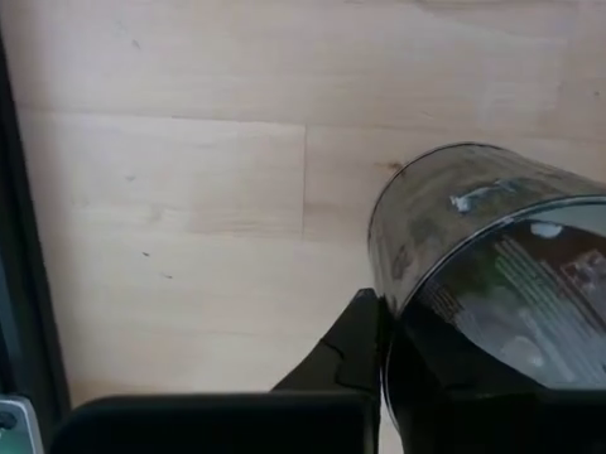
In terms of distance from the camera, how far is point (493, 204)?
0.089 meters

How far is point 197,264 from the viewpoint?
167 millimetres

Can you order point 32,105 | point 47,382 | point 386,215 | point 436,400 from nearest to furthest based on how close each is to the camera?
point 436,400 < point 386,215 < point 32,105 < point 47,382

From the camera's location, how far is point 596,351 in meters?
0.102

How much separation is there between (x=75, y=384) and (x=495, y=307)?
19.0 centimetres

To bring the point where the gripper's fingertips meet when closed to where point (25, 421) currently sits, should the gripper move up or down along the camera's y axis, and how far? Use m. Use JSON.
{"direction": "down", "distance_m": 0.064}

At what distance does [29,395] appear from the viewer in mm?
182

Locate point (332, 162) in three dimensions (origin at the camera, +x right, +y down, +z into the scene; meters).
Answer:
(0.011, -0.023, 0.145)

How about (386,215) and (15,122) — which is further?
(15,122)

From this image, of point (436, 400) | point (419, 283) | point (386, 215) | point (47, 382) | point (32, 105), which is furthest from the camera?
point (47, 382)

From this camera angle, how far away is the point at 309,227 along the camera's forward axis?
0.155m

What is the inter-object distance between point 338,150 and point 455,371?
0.317ft

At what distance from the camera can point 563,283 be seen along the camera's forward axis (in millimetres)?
103

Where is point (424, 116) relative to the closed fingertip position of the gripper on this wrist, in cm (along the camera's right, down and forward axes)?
(2.2, -5.8, 2.7)

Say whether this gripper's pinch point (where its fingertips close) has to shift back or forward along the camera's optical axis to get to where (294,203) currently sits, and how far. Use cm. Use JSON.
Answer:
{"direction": "forward", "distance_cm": 4.5}

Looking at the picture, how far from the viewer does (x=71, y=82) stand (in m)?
0.150

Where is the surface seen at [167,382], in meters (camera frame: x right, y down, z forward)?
(-0.061, 0.071, 0.190)

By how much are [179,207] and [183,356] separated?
69 mm

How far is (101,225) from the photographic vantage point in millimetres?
168

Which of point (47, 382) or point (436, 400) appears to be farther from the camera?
point (47, 382)

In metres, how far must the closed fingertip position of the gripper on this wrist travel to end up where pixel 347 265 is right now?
0.050

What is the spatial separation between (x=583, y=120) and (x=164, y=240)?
0.157m

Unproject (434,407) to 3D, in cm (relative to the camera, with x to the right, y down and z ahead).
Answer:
(2.1, 2.8, 6.2)

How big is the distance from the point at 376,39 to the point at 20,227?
15.3 centimetres

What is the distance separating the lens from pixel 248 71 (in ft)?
0.458

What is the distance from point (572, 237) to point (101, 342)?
0.616 ft

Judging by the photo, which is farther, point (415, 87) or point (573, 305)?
point (415, 87)
